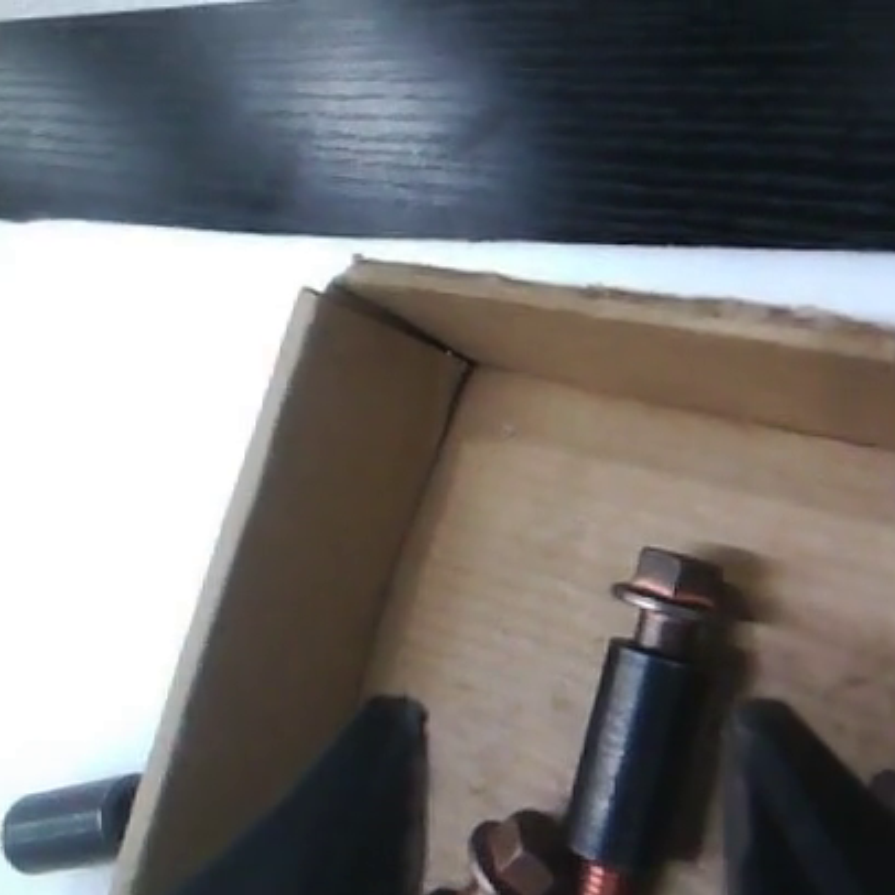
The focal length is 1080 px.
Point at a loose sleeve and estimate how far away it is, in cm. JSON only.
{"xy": [69, 823], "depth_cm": 23.9}
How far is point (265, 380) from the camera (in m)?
0.260
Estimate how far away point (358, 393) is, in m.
0.206
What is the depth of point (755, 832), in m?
0.104
